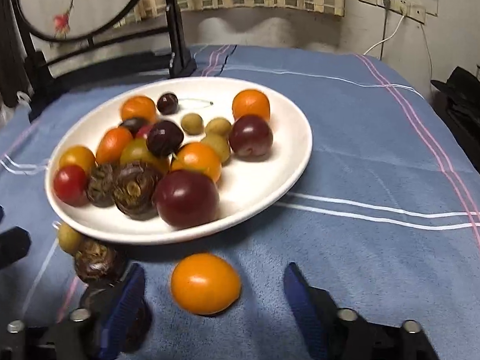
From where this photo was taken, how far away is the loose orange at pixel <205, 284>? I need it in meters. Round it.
0.12 meters
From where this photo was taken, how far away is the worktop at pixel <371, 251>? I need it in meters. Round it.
0.15 meters
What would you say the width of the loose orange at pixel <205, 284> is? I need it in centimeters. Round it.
4 centimeters
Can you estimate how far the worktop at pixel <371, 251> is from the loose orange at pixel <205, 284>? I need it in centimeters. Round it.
12 centimeters
